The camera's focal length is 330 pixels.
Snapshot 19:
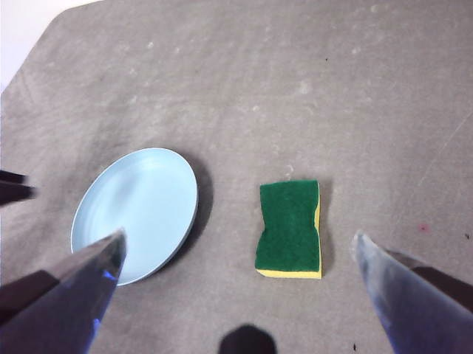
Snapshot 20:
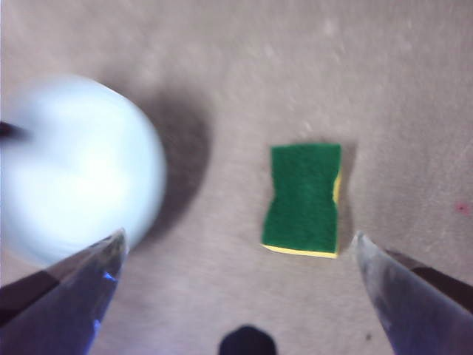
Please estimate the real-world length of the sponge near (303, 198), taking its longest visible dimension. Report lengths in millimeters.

Approximately 102 mm

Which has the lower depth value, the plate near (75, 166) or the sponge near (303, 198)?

The sponge

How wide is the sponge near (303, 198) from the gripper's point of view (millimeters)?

Approximately 58 mm

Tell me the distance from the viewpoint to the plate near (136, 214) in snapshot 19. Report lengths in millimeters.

Approximately 466 mm

